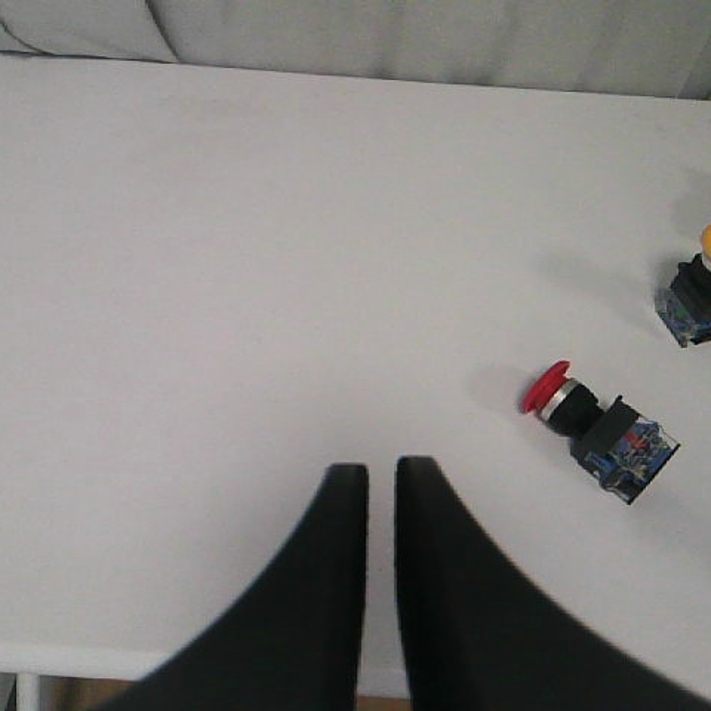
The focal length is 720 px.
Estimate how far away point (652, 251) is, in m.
0.51
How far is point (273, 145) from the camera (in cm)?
55.1
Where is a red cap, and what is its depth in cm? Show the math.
Pixel: (547, 385)
Edges: (525, 412), (566, 362)
Apparent size = √((566 − 525)² + (412 − 362)²) = 65 px
Physical size ≈ 3.6 cm
Depth = focal length × physical size / apparent size = 720 × 3.6 / 65 = 39.9 cm
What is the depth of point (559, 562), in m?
0.37
